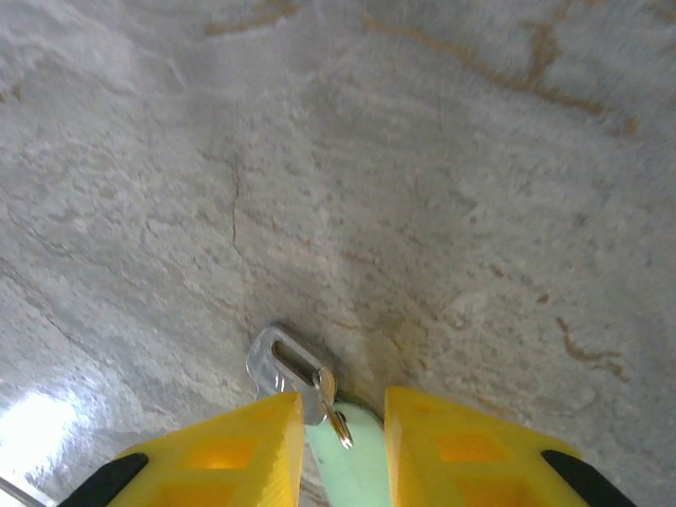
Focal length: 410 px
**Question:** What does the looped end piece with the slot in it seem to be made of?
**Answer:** It seems to be made of silvery metal.

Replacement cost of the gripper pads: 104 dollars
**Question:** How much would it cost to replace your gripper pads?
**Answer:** 104 dollars

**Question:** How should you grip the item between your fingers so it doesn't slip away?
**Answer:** Gently but firmly, by its flat sides

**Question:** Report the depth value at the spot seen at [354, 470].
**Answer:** 10.3 cm

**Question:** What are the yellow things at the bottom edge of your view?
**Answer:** Your gripper fingers

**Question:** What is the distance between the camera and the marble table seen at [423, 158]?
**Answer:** 7.5 cm

